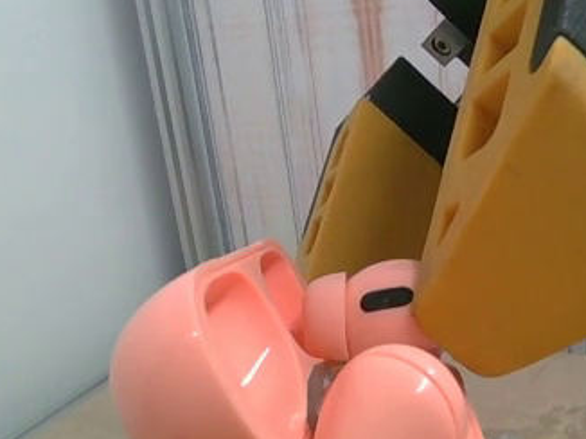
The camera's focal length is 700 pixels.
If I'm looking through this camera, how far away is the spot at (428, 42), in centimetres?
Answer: 18.2 centimetres
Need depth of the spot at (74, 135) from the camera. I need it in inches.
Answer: 32.3 inches
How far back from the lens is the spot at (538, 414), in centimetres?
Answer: 55.5 centimetres
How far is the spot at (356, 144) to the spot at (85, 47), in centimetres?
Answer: 73.1 centimetres
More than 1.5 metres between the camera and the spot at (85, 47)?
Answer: No
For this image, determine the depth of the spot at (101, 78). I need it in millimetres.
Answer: 852 millimetres
